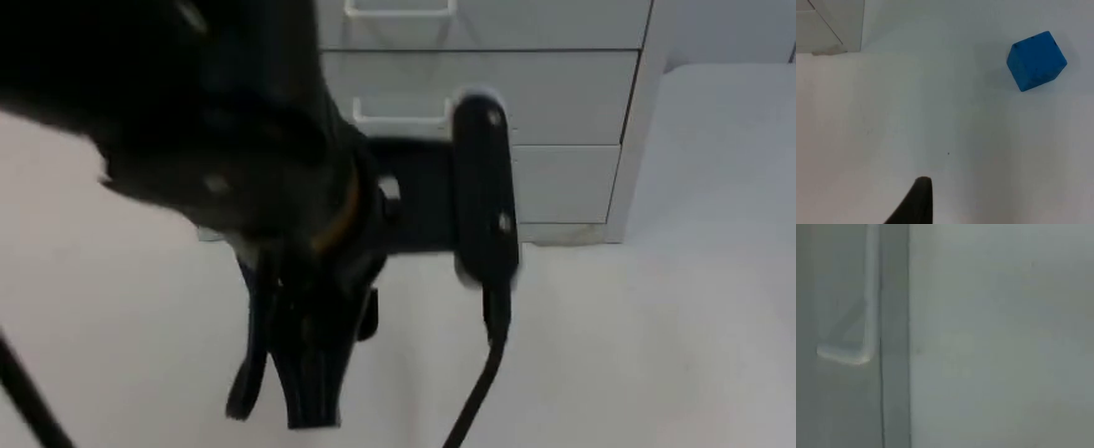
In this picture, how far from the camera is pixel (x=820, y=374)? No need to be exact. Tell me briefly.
Estimated at 25 cm.
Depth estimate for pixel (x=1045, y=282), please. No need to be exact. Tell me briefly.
Estimated at 25 cm.
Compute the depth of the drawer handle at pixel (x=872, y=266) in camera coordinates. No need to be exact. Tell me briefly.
27 cm, roughly.
